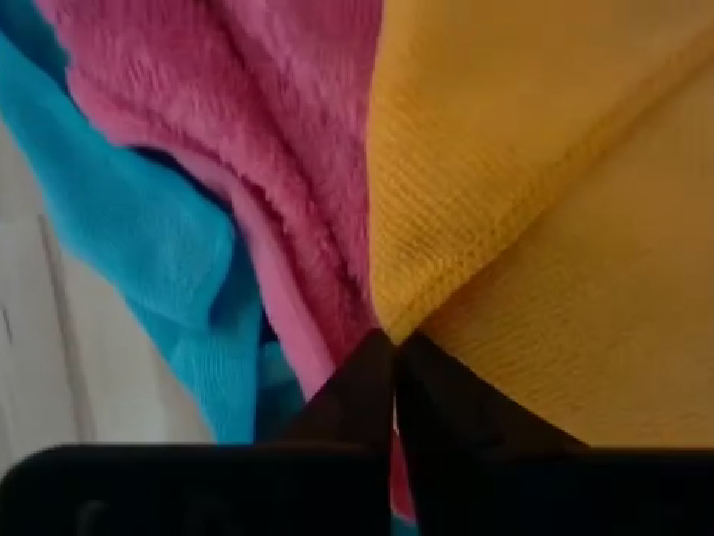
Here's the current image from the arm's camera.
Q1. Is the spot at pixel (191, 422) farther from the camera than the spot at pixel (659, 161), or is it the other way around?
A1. The spot at pixel (191, 422).

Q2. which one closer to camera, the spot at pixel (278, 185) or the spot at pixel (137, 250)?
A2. The spot at pixel (278, 185).

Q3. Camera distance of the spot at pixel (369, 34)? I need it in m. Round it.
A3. Roughly 0.12 m.

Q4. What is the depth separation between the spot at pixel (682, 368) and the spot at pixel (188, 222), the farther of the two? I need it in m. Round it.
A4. Roughly 0.03 m.

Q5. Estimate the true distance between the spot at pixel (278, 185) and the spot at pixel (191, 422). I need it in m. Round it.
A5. Roughly 0.11 m.

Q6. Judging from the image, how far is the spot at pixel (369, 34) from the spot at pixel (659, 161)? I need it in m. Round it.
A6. Roughly 0.07 m.

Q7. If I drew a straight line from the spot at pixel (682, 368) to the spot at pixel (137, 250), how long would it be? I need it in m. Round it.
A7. Roughly 0.15 m.

